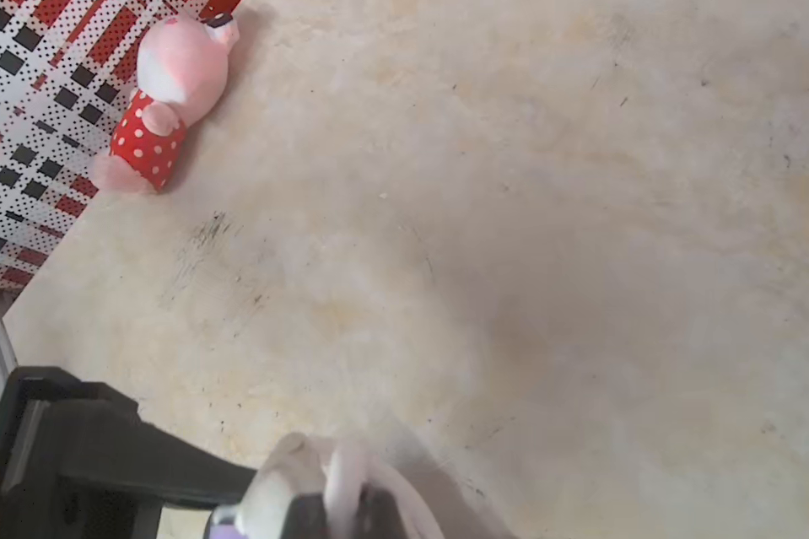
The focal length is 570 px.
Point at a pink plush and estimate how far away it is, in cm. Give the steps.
Pixel: (182, 63)
Opposite edges: (132, 192), (199, 22)
Size in pixels = √((199 - 132)² + (192 - 22)²) = 183 px
True size ≈ 17.2 cm
Depth = focal length × true size / size in pixels = 570 × 17.2 / 183 = 53.6 cm
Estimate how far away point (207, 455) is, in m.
0.17
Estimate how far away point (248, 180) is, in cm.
55.1
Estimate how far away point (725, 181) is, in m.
0.35
